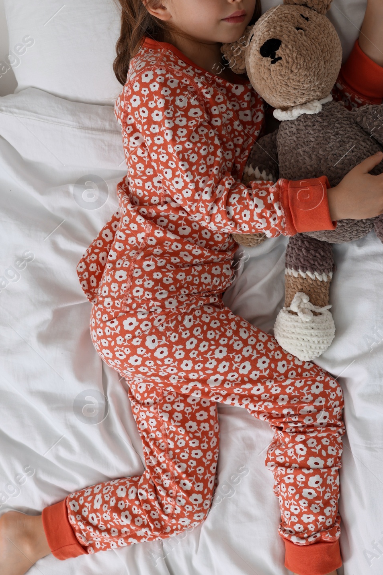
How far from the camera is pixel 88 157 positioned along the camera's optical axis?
1227 mm

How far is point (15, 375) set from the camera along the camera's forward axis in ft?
3.82

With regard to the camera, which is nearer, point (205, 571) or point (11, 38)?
point (205, 571)

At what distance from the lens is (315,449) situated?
1024mm

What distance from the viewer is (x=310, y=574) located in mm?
985

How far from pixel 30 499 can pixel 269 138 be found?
2.56 ft

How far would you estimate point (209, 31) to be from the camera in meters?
1.08

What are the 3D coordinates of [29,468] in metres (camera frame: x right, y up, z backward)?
(-0.30, -0.33, -1.15)

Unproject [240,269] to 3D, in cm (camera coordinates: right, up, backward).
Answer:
(9, 3, -117)

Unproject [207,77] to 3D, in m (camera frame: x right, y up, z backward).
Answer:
(0.03, 0.37, -1.11)

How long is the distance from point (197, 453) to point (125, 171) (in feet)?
1.81

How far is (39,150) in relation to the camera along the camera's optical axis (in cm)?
124

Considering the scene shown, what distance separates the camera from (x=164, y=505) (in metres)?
1.07

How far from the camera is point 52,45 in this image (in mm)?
1220

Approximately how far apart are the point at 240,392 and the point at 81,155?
0.56 meters

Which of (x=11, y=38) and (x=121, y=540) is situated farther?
(x=11, y=38)

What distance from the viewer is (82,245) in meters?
1.21

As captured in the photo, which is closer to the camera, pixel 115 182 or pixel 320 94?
pixel 320 94

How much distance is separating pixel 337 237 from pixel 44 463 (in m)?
0.67

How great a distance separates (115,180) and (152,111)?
9.1 inches

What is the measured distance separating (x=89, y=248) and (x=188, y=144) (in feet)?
0.99
